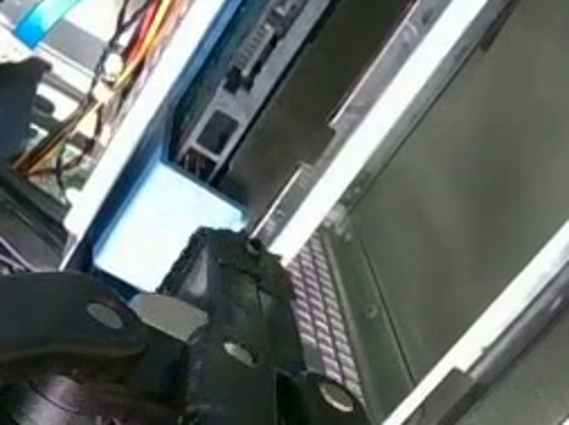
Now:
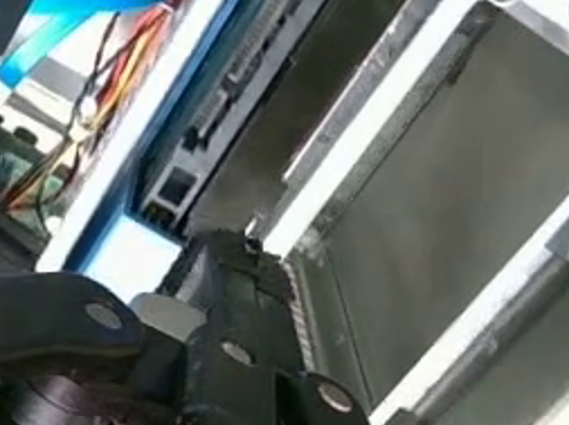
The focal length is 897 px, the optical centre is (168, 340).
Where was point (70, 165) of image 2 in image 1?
[90, 133]
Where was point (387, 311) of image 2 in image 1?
[425, 280]
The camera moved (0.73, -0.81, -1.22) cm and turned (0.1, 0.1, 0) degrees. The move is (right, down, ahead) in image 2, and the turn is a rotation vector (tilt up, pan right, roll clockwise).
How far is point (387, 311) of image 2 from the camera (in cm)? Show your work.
Same point in image 1: (425, 280)
Lens distortion: small
Corrected for the turn = (425, 280) rotated by (-0.1, -0.1, 0) degrees = (423, 282)
Disparity in x = 423 - 387 = 36 px
Pixels from centre = 423 - 168 = 255 px
Depth = (focal length · move right - pixels from centre · move ahead) / disparity = (897 · 0.73 - 255 · (-1.22)) / 36 = (654.81 - (-311.1)) / 36 = 965.91 / 36 = 26.8 cm
